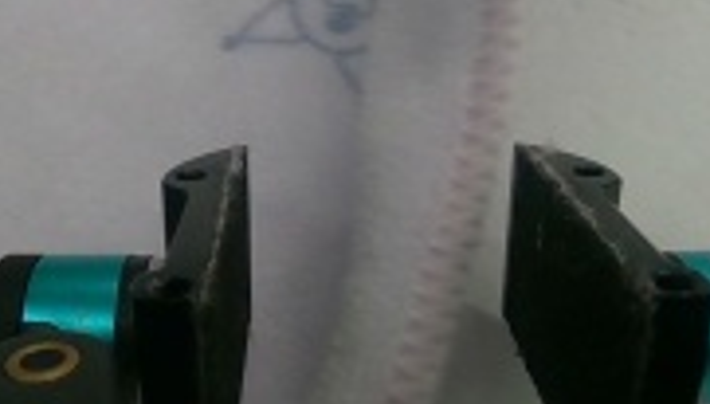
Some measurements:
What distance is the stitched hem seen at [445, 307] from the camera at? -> 9.7 centimetres.
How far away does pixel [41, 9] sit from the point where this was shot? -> 14.3 centimetres.
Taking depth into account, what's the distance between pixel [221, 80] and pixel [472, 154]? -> 4.4 centimetres.
